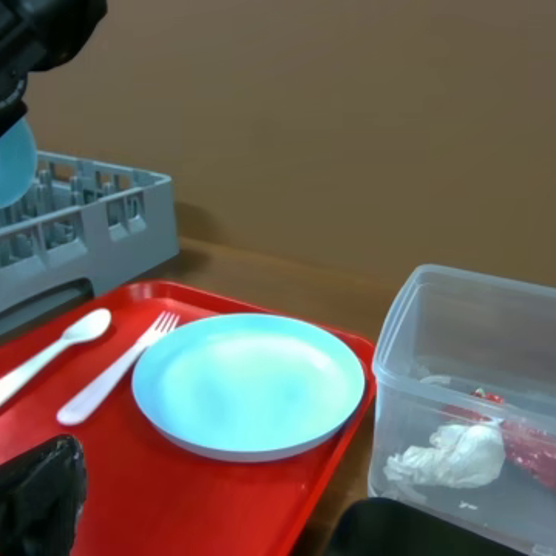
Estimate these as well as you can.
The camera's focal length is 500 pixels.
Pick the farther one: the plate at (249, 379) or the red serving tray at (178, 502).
the plate

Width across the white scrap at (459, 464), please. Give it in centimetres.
about 5.6 centimetres

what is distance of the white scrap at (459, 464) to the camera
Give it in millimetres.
about 280 millimetres

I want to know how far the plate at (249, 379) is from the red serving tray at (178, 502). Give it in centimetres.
about 13.0 centimetres

